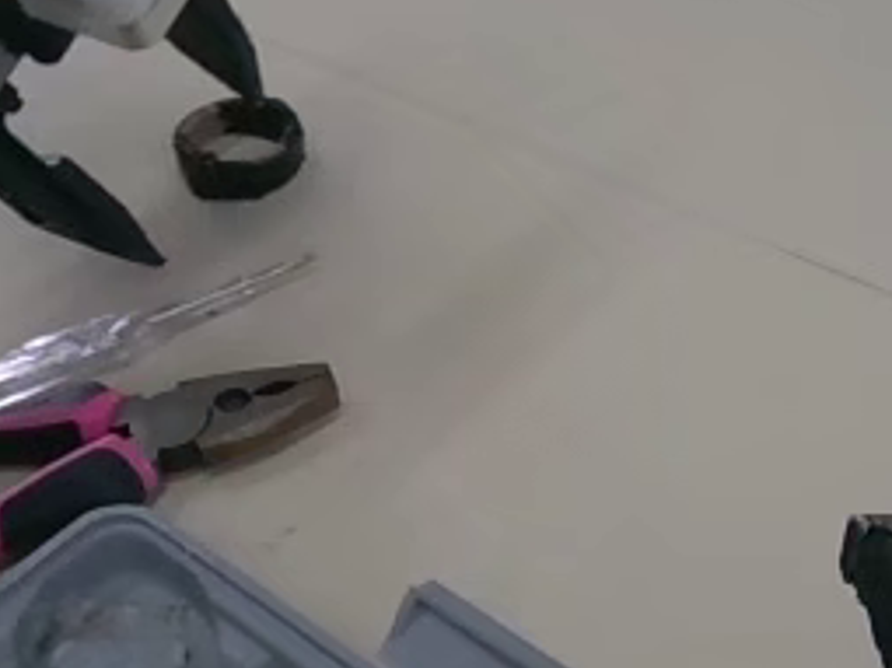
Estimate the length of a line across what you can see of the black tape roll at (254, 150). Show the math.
Real span ≈ 4.0 cm
Edges: (176, 150), (306, 150)
Span in pixels = 306 - 176 = 130 px
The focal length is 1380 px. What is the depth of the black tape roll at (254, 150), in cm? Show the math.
Depth = focal length * real span / span in pixels = 1380 * 4.0 / 130 = 42.5 cm
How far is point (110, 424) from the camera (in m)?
0.34
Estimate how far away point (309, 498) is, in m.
0.33
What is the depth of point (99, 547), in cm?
31.5
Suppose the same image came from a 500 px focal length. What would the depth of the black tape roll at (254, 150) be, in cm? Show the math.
Depth = focal length * real span / span in pixels = 500 * 4.0 / 130 = 15.4 cm
